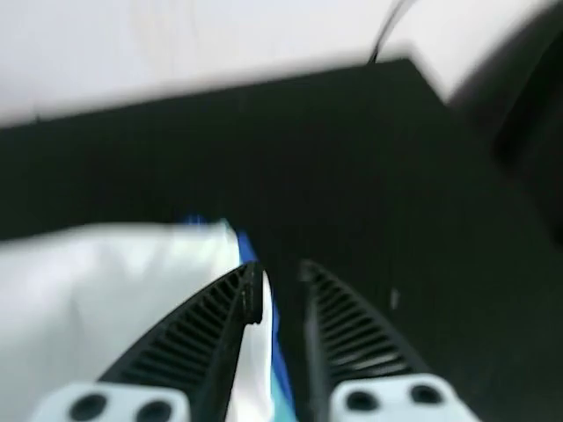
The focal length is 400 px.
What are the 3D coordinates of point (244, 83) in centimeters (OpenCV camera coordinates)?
(-3.0, -11.0, 36.3)

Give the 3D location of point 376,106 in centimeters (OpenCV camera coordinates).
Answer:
(9.2, -9.0, 37.2)

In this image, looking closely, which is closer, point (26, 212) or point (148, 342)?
point (148, 342)

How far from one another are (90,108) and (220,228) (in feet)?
0.49

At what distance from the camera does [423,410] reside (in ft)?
0.24

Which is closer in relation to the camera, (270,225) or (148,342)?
(148,342)

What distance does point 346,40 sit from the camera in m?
0.38

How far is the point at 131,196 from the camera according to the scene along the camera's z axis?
0.29 metres

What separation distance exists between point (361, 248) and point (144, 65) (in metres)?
0.23

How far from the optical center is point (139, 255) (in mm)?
270

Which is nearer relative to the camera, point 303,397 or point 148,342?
point 148,342

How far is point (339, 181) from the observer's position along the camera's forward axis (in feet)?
1.06

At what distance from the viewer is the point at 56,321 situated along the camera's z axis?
0.24m

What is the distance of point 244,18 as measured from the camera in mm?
322

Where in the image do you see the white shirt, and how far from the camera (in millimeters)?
(106,300), 252 millimeters

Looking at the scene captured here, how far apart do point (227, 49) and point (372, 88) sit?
5.58 inches

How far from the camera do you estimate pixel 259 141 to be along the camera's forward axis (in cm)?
33.2

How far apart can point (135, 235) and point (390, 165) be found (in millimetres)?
210
